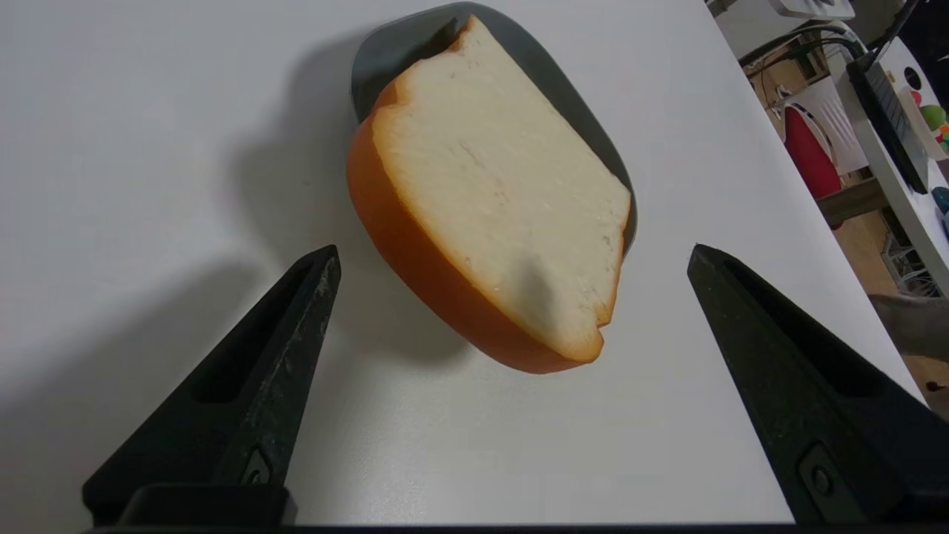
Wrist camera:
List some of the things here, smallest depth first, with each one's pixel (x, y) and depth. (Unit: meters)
- bread slice: [465, 179], 0.139 m
- dark gray plate: [389, 50], 0.179 m
- black keyboard: [873, 90], 0.789 m
- red chair: [813, 162], 1.571 m

